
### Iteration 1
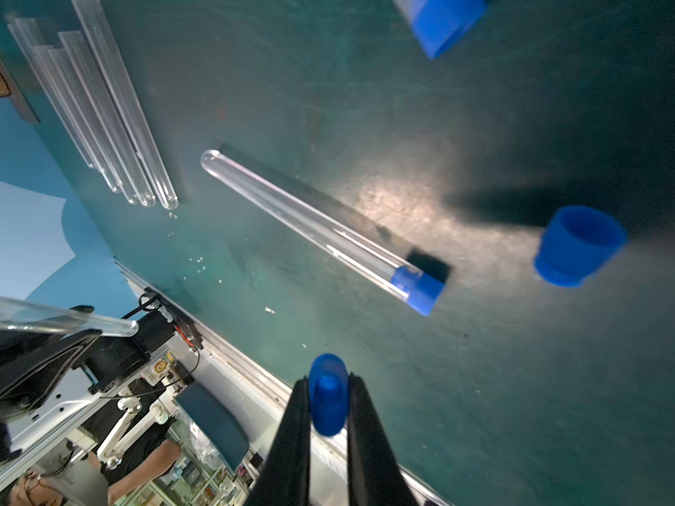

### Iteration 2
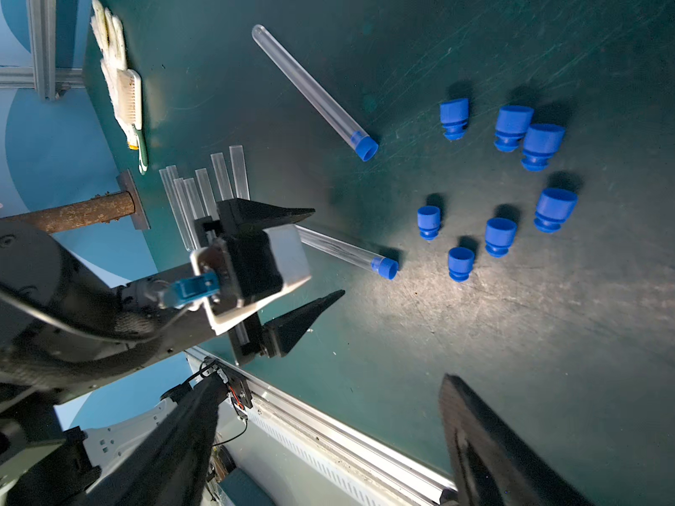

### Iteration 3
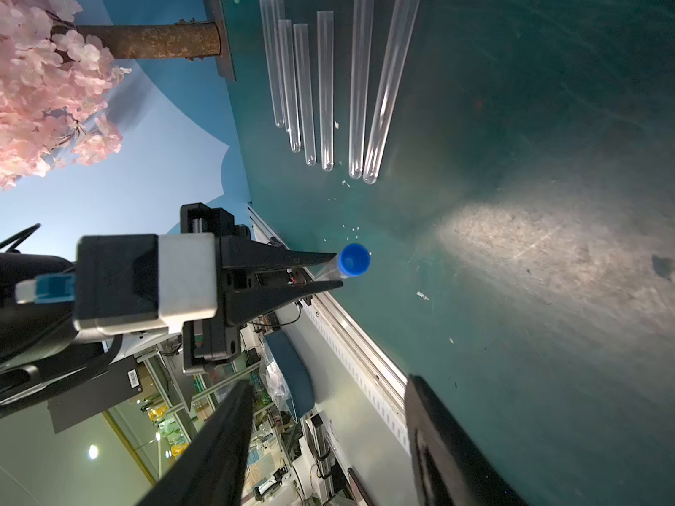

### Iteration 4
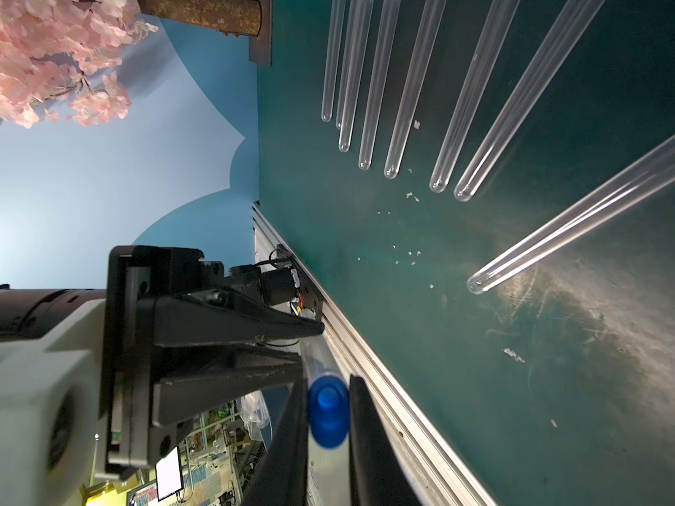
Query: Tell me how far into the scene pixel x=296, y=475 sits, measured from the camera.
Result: 2.8 inches
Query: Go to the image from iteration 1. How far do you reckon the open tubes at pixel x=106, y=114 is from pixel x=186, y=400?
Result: 28.1 inches
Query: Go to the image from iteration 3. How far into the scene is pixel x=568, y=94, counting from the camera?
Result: 5.4 inches
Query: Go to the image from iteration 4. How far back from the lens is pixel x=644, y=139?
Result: 5.7 inches
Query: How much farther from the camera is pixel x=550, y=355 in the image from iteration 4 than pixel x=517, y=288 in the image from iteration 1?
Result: 3.4 inches
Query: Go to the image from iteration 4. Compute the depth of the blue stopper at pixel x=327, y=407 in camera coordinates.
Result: 3.3 inches
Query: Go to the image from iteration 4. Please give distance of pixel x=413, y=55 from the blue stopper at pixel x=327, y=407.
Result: 10.6 inches
